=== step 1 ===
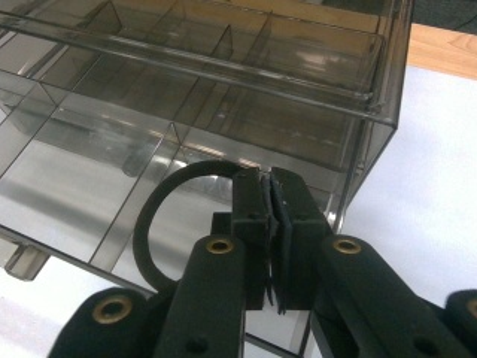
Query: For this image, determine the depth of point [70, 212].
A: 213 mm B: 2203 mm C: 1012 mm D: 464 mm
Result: A
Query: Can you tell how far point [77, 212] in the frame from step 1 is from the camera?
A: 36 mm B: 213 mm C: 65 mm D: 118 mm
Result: B
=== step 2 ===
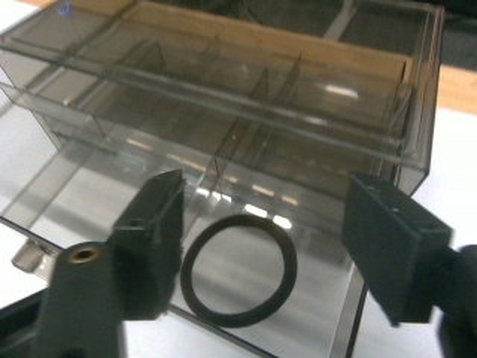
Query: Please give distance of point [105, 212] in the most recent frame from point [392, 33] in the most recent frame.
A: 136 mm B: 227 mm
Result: B
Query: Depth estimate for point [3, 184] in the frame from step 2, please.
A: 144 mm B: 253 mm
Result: B
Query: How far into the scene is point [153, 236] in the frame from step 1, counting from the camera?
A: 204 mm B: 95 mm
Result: A
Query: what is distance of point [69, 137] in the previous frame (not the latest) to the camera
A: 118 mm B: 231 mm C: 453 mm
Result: B
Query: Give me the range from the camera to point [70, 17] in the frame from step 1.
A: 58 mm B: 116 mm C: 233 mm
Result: C
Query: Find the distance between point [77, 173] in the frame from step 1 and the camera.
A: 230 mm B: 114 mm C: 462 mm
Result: A
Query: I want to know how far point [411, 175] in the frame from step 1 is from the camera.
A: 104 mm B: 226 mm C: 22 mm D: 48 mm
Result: B
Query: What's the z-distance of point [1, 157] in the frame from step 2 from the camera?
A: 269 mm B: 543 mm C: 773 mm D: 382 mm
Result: A
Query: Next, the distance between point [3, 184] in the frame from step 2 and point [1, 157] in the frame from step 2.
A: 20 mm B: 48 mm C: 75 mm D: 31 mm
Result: D
